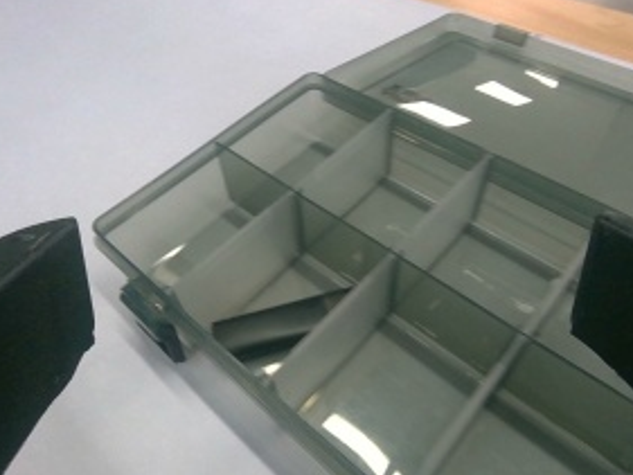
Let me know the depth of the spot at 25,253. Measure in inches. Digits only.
2.7
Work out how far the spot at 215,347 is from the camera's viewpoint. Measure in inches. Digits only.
6.0
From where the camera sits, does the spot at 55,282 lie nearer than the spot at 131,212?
Yes
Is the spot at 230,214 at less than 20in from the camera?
Yes
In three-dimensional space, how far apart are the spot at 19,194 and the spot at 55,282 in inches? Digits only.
8.9
